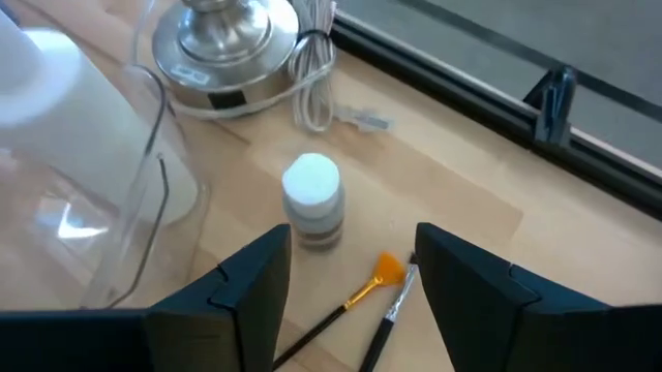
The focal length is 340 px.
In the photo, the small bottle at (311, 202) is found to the left of the gripper.
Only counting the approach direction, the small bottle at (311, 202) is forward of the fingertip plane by 4 cm.
